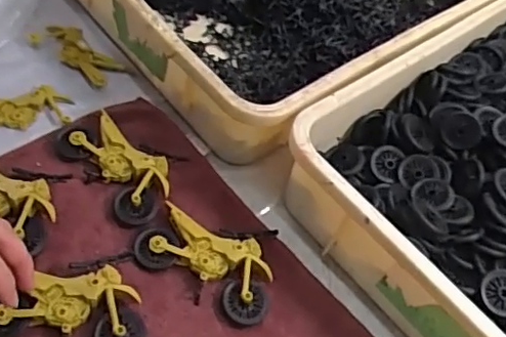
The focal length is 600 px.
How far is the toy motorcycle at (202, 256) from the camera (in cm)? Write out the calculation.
Edge pixels: (166, 201), (260, 322)
Real size ≈ 12.6 cm
Size in pixels = √((260 - 166)² + (322 - 201)²) = 153 px
Distance = focal length × real size / size in pixels = 600 × 12.6 / 153 = 49.4 cm
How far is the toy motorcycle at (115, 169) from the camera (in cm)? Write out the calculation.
Edge pixels: (76, 127), (142, 224)
Real size ≈ 10.6 cm
Size in pixels = √((142 - 76)² + (224 - 127)²) = 117 px
Distance = focal length × real size / size in pixels = 600 × 10.6 / 117 = 54.4 cm
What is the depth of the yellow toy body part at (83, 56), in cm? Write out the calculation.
Edge pixels: (29, 33), (104, 85)
Real size ≈ 9.6 cm
Size in pixels = √((104 - 29)² + (85 - 33)²) = 91 px
Distance = focal length × real size / size in pixels = 600 × 9.6 / 91 = 63.3 cm
